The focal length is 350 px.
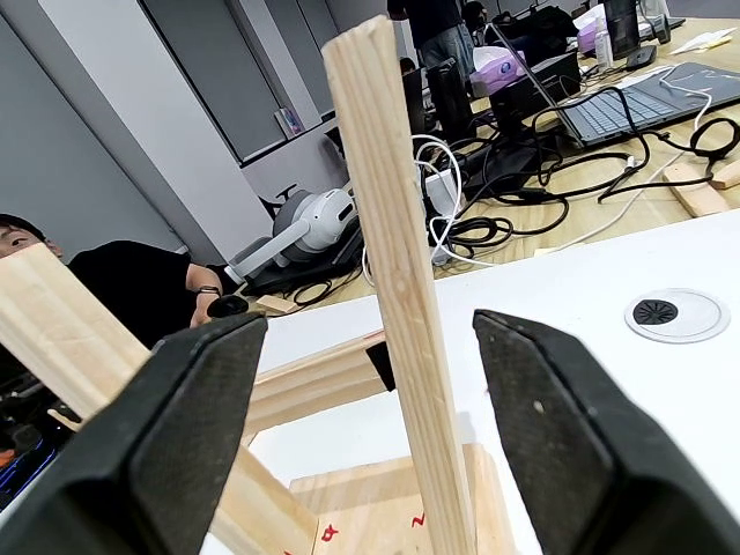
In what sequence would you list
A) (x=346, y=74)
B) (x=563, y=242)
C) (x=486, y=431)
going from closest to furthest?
1. (x=346, y=74)
2. (x=486, y=431)
3. (x=563, y=242)

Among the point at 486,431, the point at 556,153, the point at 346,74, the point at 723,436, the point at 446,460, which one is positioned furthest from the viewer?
the point at 556,153

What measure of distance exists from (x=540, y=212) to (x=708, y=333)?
0.287 m

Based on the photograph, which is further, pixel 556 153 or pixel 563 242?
pixel 556 153

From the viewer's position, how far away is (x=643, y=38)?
3.334 feet

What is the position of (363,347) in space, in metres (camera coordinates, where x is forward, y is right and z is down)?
(0.140, -0.002, 0.020)

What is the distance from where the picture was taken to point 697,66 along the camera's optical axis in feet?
2.172

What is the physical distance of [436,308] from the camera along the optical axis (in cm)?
12.0

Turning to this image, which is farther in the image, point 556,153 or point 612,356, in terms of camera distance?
point 556,153

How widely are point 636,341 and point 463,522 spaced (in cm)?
19.2

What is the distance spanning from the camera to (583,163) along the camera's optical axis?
1.778ft

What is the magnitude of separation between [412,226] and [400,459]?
0.171 meters

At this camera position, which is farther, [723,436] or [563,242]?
[563,242]

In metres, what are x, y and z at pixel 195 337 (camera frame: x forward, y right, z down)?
(0.074, -0.037, 0.008)

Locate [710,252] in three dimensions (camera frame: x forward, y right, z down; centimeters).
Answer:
(28.0, 27.3, -3.6)

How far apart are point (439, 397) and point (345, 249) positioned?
0.522 meters

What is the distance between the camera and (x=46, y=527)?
4.3 cm

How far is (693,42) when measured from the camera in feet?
2.743

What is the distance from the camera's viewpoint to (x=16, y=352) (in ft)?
0.480

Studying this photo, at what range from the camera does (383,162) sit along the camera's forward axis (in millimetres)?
99

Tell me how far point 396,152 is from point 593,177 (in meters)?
0.515

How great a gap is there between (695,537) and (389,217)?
0.089m

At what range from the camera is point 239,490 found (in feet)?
0.589
